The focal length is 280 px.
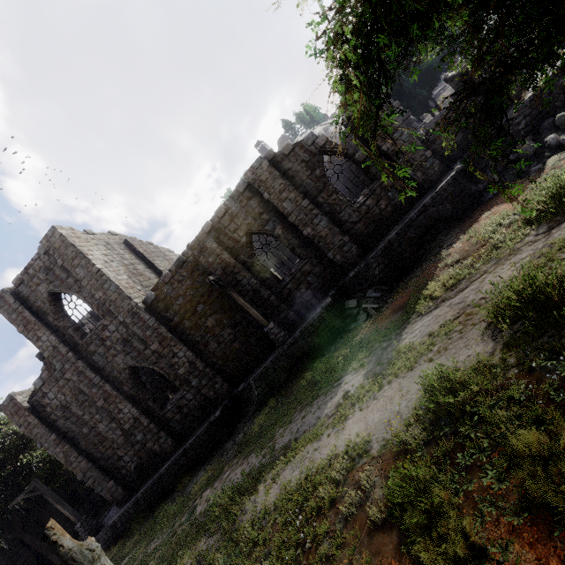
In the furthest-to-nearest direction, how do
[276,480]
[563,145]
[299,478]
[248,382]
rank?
[248,382] > [563,145] > [276,480] > [299,478]

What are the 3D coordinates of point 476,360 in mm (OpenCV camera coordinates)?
(3826, 1543, 5578)

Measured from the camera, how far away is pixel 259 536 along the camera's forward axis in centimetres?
663

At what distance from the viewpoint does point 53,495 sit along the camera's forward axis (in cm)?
1633

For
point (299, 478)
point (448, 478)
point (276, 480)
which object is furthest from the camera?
point (276, 480)

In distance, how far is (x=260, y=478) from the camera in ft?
27.5

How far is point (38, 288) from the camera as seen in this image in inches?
614

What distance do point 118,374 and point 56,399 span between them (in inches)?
167

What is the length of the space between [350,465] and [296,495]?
5.56ft

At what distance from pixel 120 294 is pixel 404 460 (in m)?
14.9

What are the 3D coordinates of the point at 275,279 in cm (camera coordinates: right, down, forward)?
(-35, -16, 1483)

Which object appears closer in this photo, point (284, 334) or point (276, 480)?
point (276, 480)

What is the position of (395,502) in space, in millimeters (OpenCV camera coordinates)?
(1899, 3716, 4766)

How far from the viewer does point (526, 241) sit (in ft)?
23.9

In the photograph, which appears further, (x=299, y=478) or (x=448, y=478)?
(x=299, y=478)

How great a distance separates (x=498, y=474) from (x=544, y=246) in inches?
215

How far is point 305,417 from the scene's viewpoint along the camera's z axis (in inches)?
367

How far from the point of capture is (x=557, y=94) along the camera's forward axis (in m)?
11.0

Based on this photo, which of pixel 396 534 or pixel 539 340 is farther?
pixel 539 340

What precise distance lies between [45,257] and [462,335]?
63.5 ft

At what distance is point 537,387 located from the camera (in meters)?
4.40

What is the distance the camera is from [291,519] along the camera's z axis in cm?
632

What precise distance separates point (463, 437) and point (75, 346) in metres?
18.4
